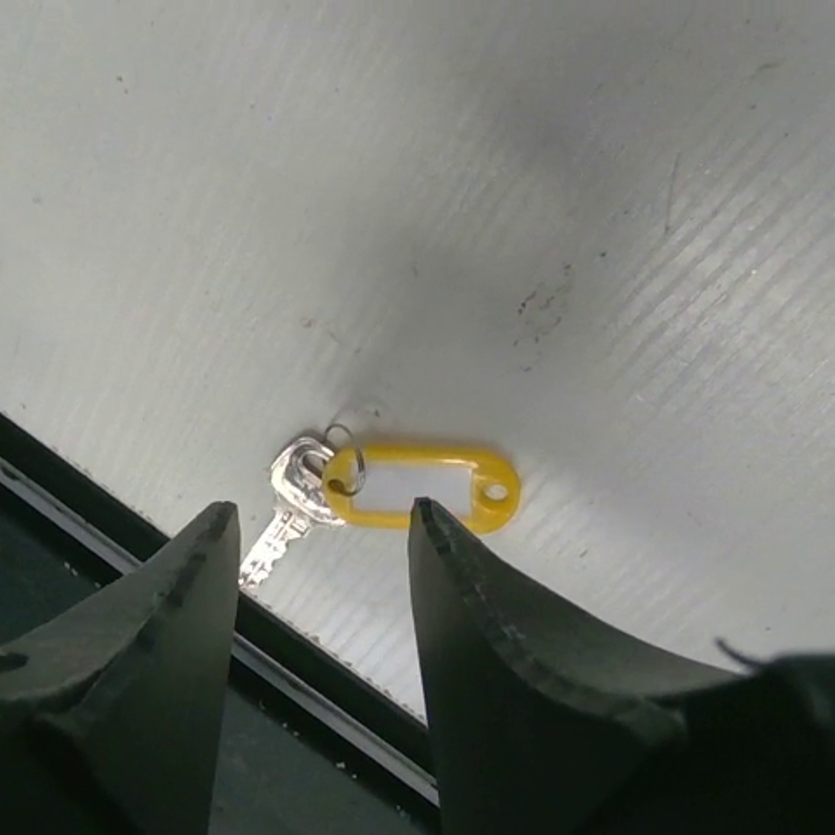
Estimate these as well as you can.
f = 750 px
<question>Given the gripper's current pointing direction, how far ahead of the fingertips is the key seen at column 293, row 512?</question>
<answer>about 2.8 centimetres</answer>
